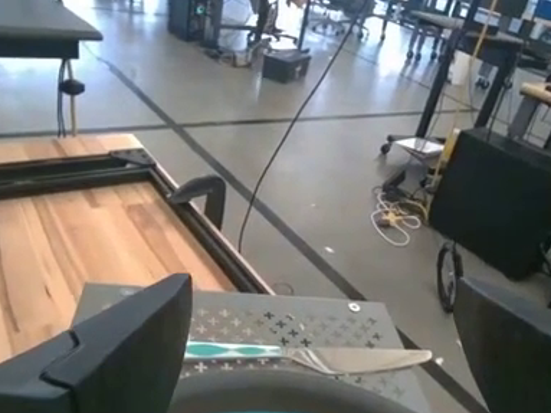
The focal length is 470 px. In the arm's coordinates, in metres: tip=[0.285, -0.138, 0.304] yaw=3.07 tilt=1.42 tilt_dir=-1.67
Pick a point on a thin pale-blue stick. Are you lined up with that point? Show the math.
Thin pale-blue stick: pixel (249, 350)
Where the gripper would land if lowered vertically: below the image
Error right in the image ≈ -0.005 m
Error up in the image ≈ 0.136 m
Image right, in the arm's axes = (cos(yaw), sin(yaw)) = (cos(3.07), sin(3.07)) = (-0.997, 0.072)
Image up, in the arm's axes = (-sin(yaw), cos(yaw)) = (-0.072, -0.997)
Move = error right × image right + error up × image up = -0.005 × (-0.997, 0.072) + 0.136 × (-0.072, -0.997) = (-0.005, -0.136) m
Target = tip + move = (0.285, -0.138) + (-0.005, -0.136) = (0.280, -0.274) m
Distance to move = √((-0.005)² + (-0.136)²) = 0.136 m
Lined up (within 0.02 m)? 0.136 ≥ 0.02, so no
